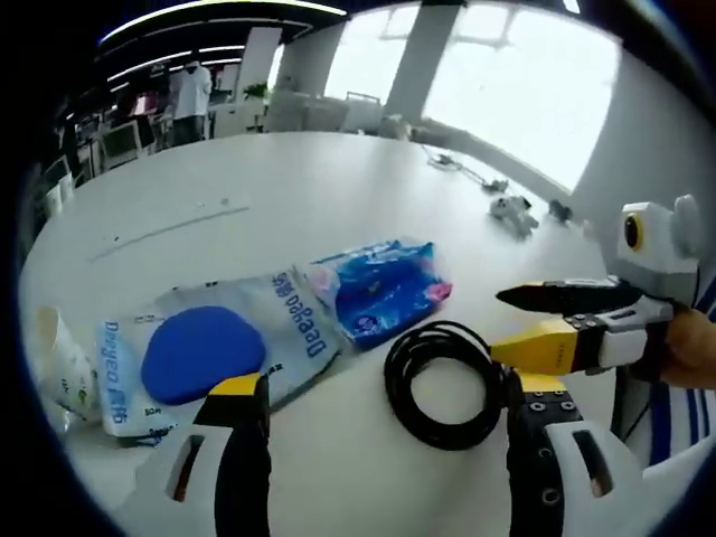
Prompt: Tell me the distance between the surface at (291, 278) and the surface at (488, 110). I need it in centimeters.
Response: about 233.3 centimeters

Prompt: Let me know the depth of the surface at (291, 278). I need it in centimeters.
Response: about 20.1 centimeters

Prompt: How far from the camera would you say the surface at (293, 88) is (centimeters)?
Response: about 347.8 centimeters

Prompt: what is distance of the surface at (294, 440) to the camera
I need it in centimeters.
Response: about 12.0 centimeters

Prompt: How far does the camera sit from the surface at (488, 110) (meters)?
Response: about 1.621 meters

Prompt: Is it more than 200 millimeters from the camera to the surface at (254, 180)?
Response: yes

